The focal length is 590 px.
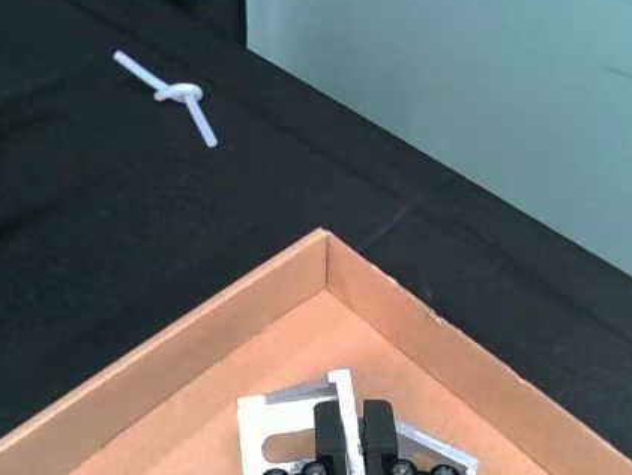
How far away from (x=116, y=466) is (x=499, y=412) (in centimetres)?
16.2

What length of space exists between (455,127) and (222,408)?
0.578 meters

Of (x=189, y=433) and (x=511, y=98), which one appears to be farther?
(x=511, y=98)

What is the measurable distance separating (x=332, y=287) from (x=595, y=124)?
0.445 meters

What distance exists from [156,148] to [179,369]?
0.589 ft

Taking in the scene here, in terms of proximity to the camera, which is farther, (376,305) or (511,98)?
(511,98)

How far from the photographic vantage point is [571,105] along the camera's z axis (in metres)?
0.626

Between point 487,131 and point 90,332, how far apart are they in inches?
22.22

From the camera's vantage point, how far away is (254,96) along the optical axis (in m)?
0.430

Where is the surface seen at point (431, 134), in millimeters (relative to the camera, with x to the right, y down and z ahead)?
(154, -137, 787)

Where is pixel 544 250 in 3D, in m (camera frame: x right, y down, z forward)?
(0.130, 0.007, 0.338)

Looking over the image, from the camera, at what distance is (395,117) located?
2.679 ft

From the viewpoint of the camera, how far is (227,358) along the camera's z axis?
0.279 m

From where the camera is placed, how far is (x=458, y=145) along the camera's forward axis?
762mm

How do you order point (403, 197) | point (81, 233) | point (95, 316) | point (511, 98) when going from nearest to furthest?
point (95, 316) → point (81, 233) → point (403, 197) → point (511, 98)

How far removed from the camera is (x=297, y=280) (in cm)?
29.0

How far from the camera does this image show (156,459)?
0.245 meters

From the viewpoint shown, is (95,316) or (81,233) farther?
(81,233)

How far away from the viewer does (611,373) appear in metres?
0.287

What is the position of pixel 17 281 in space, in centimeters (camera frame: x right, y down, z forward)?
(-15.6, 2.3, 30.6)

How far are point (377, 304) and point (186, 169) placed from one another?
16.2cm

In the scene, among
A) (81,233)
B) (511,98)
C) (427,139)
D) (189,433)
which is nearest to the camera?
(189,433)

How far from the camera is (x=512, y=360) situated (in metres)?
0.291
